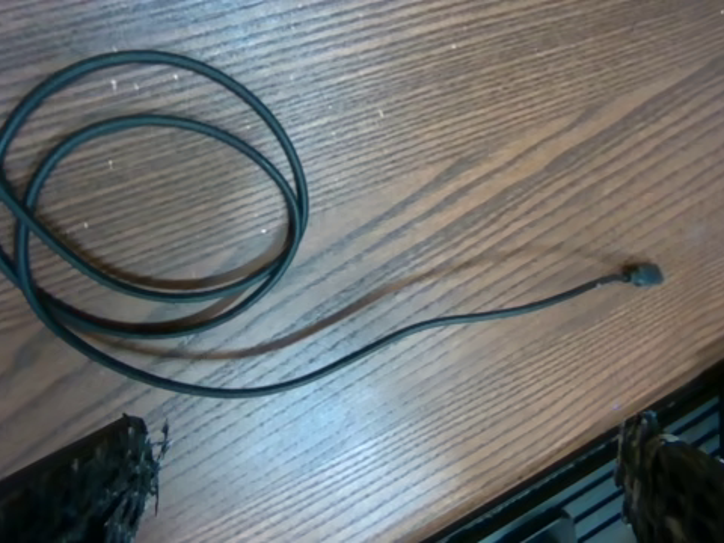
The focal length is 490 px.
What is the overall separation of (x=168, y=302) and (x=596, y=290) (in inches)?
8.74

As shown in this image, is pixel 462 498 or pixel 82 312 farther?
pixel 462 498

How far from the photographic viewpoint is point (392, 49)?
198mm

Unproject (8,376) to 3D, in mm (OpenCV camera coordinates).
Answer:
(-133, 39, 192)

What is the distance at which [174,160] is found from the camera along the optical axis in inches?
7.35

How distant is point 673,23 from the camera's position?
23.3 cm

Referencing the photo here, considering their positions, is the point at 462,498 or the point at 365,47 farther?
the point at 462,498

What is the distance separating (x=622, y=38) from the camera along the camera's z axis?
8.95 inches

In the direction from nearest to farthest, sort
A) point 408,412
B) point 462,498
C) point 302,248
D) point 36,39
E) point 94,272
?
point 36,39
point 94,272
point 302,248
point 408,412
point 462,498

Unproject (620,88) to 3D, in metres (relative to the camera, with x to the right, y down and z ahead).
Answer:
(0.129, -0.092, 0.235)

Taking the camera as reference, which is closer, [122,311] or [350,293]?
[122,311]

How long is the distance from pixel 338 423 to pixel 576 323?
145 millimetres

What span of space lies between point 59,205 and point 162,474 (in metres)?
0.12

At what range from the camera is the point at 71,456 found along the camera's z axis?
0.08 meters

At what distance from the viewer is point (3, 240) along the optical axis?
0.585 feet

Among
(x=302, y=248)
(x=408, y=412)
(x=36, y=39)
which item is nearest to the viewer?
(x=36, y=39)

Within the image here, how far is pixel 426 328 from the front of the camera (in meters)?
0.24

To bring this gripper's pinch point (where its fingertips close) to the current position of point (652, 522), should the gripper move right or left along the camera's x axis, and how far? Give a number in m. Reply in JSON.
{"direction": "right", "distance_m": 0.047}

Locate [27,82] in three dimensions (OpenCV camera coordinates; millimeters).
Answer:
(-109, -62, 167)

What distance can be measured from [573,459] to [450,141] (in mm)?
215

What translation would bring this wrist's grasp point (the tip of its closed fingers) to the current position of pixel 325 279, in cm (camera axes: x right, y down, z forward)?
(-2.1, -3.0, 12.4)

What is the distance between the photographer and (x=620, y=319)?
0.28 metres

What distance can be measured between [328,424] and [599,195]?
0.18m

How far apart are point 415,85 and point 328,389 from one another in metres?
0.14

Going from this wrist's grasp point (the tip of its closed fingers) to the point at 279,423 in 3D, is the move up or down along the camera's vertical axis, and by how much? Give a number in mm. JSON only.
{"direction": "down", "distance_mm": 38}

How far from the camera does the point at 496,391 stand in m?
0.27

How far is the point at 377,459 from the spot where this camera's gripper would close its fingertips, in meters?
0.17
